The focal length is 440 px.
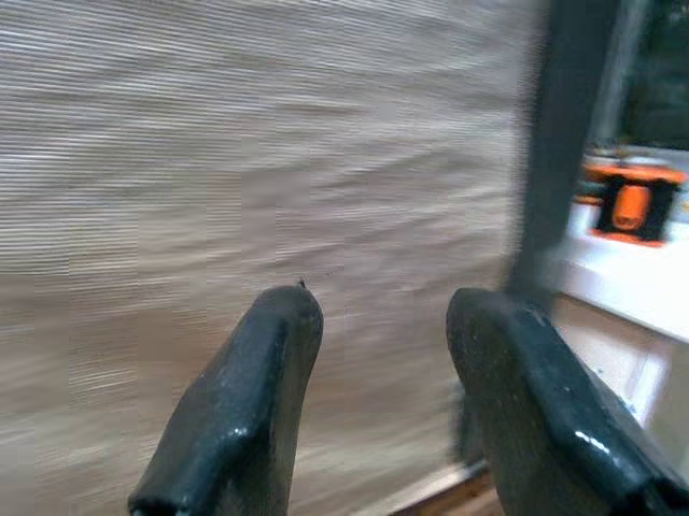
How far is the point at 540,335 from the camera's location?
0.069 meters

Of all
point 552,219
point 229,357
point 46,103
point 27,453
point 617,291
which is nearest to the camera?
point 229,357

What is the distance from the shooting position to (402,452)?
295 millimetres

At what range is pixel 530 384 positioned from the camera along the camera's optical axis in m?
0.062

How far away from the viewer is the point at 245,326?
0.073 m

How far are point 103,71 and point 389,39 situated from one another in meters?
0.110

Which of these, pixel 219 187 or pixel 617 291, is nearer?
pixel 219 187

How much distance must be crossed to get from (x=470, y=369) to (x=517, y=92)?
189 mm

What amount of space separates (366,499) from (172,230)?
0.225m

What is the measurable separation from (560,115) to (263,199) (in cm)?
18.3

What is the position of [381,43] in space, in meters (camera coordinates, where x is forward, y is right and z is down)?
(0.183, 0.014, -0.089)

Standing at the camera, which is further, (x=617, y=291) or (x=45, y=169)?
(x=617, y=291)

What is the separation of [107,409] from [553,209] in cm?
27.2

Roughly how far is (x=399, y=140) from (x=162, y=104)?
0.102m

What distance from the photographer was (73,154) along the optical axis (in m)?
0.148

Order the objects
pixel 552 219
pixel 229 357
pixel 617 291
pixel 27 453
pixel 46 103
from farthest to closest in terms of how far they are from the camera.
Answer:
pixel 617 291
pixel 552 219
pixel 27 453
pixel 46 103
pixel 229 357

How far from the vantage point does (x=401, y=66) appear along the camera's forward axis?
0.625 feet

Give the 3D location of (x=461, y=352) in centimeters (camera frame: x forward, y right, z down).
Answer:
(9.5, 2.4, 2.0)

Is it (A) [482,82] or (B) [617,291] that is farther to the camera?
(B) [617,291]

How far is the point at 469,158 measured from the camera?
22.6cm

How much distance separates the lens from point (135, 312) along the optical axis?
17.5cm

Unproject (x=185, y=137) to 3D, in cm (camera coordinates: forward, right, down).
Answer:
(16.1, -6.0, -4.4)

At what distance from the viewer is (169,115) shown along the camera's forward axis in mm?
156
